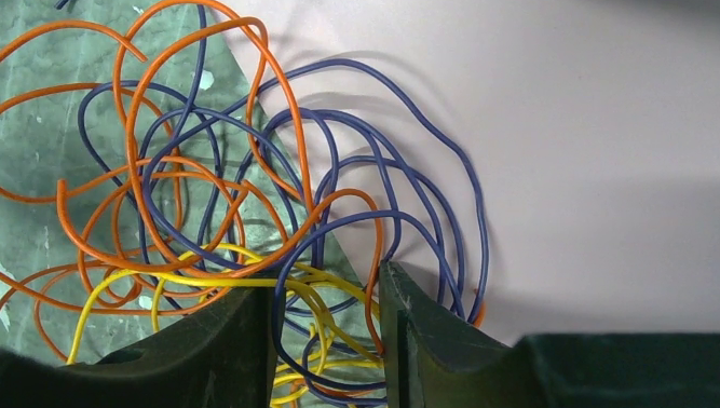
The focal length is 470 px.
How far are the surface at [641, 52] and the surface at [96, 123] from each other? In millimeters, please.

It's about 174 millimeters.

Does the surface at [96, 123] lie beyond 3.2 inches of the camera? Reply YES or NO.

YES.

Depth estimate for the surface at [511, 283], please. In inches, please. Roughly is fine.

It's 6 inches away.

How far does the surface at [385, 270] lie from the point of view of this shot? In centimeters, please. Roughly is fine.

It's roughly 13 centimeters from the lens.

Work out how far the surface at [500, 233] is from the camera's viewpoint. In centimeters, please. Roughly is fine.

I'd say 14 centimeters.

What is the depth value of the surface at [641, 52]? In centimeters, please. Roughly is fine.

Approximately 12 centimeters.

